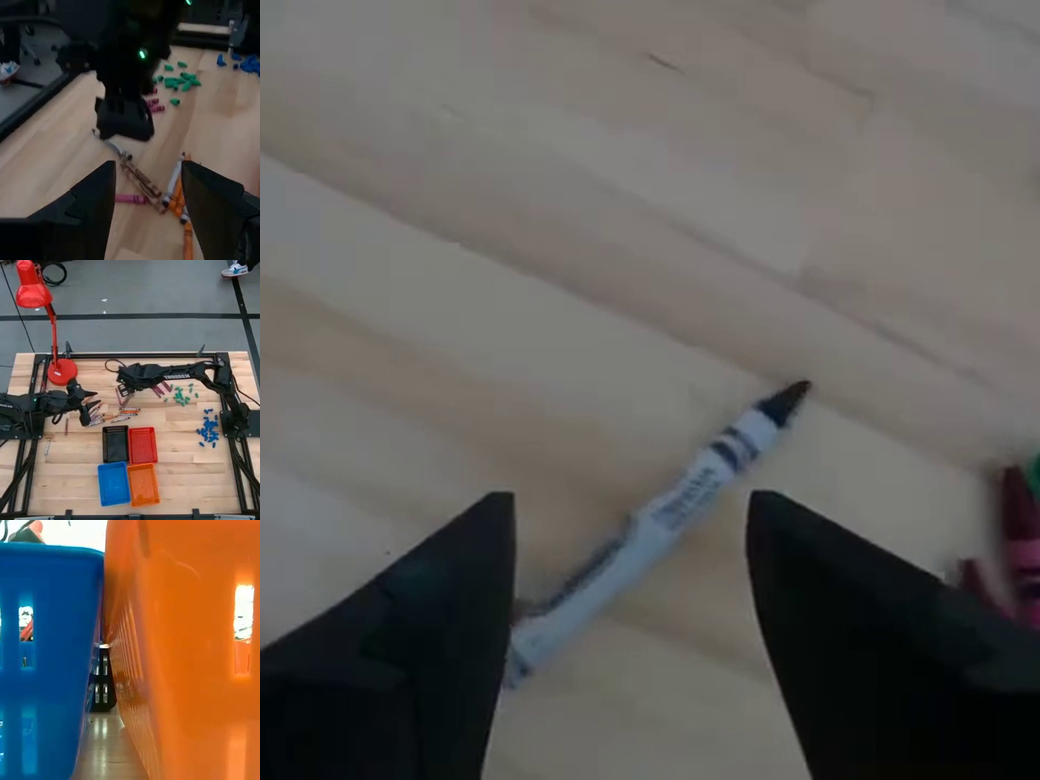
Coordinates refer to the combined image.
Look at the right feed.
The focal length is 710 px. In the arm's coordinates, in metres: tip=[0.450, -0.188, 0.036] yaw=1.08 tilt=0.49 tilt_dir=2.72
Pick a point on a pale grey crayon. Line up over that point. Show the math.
Pale grey crayon: pixel (655, 527)
Where the gripper would land: (628, 506)
Error right in the picture ≈ 0.005 m
Error up in the picture ≈ -0.004 m
Picture right, in the arm's axes = (cos(yaw), sin(yaw)) = (cos(1.08), sin(1.08)) = (0.471, 0.882)
Picture up, in the arm's axes = (-sin(yaw), cos(yaw)) = (-0.882, 0.471)
Move = error right · picture right + error up · picture up = 0.005 · (0.471, 0.882) + (-0.004) · (-0.882, 0.471) = (0.006, 0.003) m
Target = tip + move = (0.450, -0.188) + (0.006, 0.003) = (0.456, -0.185) m
Length of the move = √(0.006² + 0.003²) = 0.007 m
Lined up already (within 0.02 m)? 0.007 < 0.02, so yes
